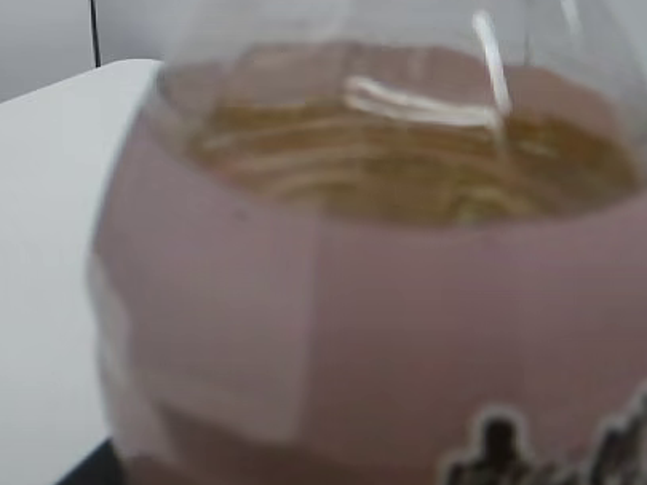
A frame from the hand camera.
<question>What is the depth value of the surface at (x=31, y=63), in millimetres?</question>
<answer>About 590 mm</answer>
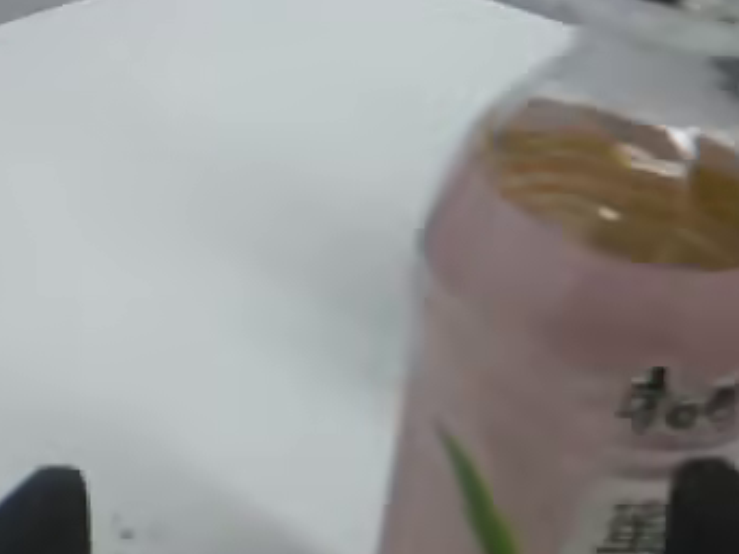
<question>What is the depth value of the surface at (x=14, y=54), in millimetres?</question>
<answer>About 522 mm</answer>
